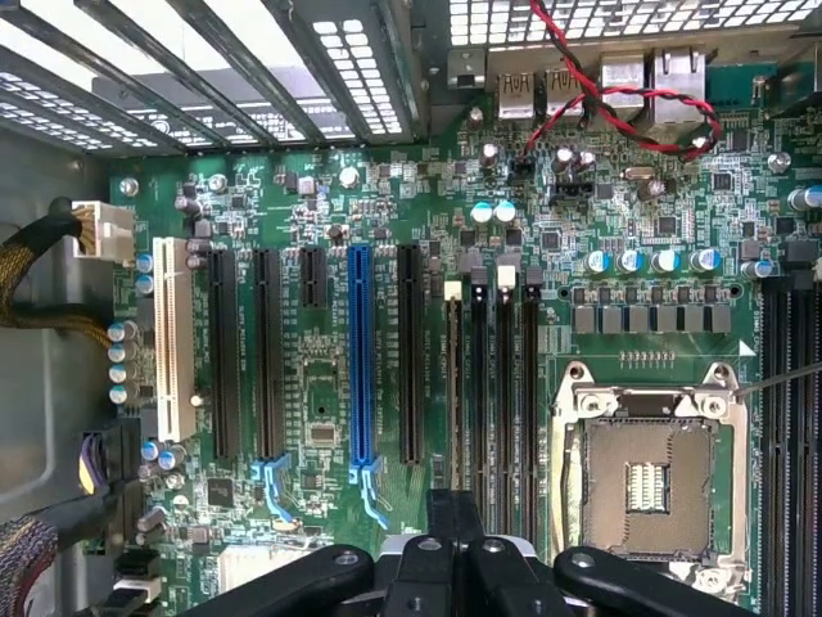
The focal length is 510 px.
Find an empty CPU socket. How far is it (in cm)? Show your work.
Location: (645, 482)
Opposite edges: (645, 556), (650, 419)
Size in the image = √((650 - 645)² + (556 - 419)²) = 137 px
True size ≈ 5.7 cm
Depth = focal length · true size / size in the image = 510 · 5.7 / 137 = 21.2 cm
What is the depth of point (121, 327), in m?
0.22
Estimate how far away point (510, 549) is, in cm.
9.9
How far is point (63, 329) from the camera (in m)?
0.21
